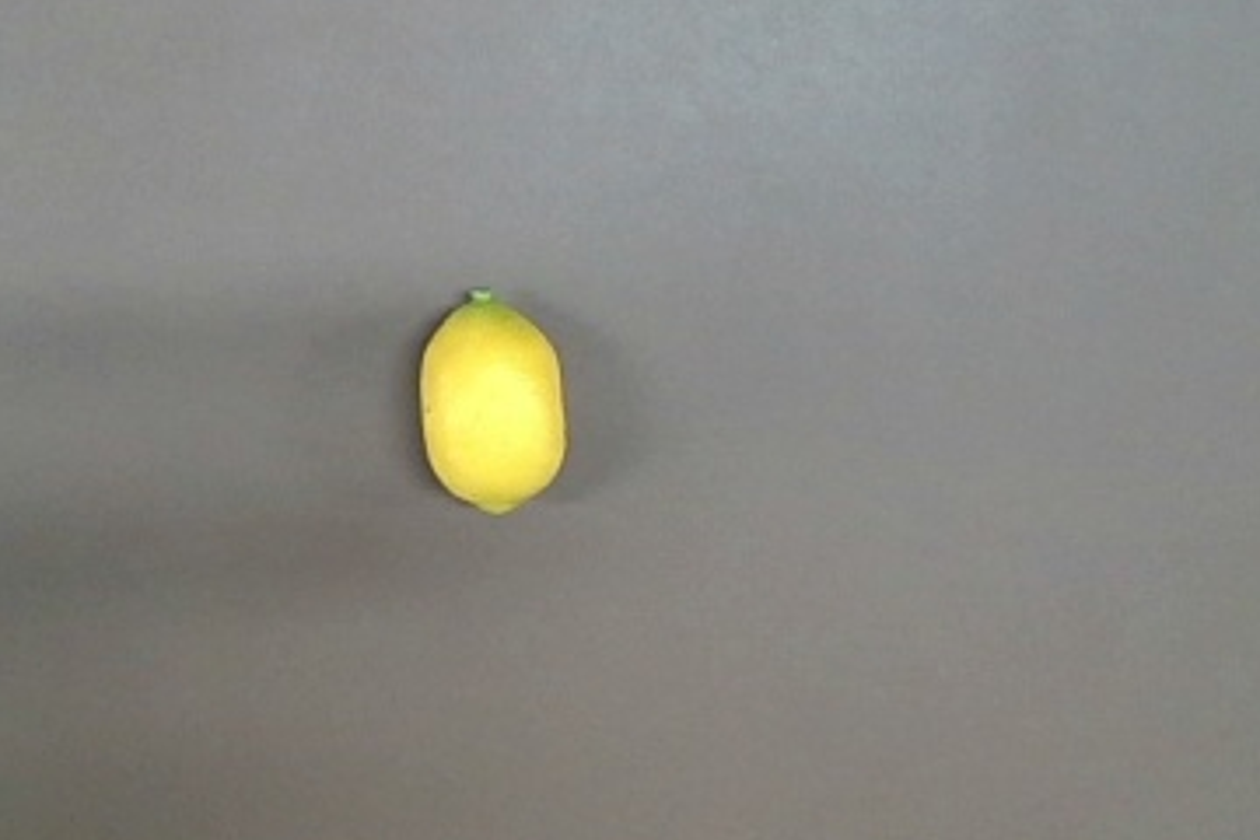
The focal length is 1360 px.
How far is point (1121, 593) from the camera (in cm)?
62.6
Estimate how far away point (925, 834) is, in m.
0.65
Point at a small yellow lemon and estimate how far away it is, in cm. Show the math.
Pixel: (491, 404)
Edge pixels: (493, 292), (493, 512)
Apparent size = 512 - 292 = 220 px
True size: about 9.3 cm
Depth = focal length * true size / apparent size = 1360 * 9.3 / 220 = 57.5 cm
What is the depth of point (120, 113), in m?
0.58
